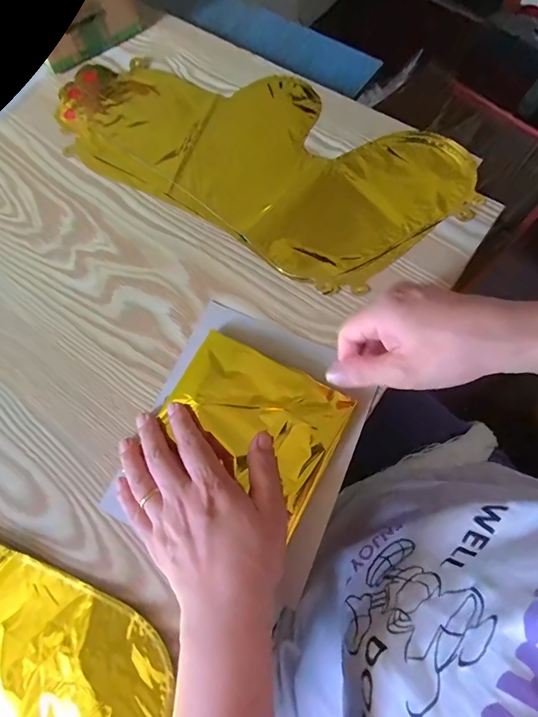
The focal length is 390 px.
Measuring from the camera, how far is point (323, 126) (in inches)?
16.87

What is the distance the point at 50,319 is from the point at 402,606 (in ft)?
1.206

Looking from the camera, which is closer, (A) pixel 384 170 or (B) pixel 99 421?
(B) pixel 99 421

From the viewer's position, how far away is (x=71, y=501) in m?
0.308

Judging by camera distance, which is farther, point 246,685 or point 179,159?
point 179,159

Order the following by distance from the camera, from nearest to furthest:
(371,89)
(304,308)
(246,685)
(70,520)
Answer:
(246,685)
(70,520)
(304,308)
(371,89)

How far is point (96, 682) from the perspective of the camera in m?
0.262

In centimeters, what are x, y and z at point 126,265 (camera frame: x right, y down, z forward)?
(-13.7, -8.9, 37.9)

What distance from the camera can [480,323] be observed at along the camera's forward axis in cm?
23.4

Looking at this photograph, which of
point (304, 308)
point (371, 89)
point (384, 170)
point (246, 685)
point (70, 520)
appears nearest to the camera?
point (246, 685)

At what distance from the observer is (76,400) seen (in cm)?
33.6

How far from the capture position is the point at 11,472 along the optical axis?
318 mm

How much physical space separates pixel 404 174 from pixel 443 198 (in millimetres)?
47

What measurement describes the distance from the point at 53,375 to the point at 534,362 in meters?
0.365

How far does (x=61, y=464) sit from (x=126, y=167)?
1.007ft

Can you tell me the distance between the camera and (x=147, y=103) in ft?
1.472

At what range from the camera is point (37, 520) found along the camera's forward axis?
30.3 centimetres

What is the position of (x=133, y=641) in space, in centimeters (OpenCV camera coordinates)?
(-9.1, 19.1, 26.7)

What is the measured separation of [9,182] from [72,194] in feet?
0.249

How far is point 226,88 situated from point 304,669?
617 mm

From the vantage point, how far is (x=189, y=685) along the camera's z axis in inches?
8.34

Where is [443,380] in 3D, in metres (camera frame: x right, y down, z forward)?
(0.111, 0.014, 0.250)

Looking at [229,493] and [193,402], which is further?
[193,402]
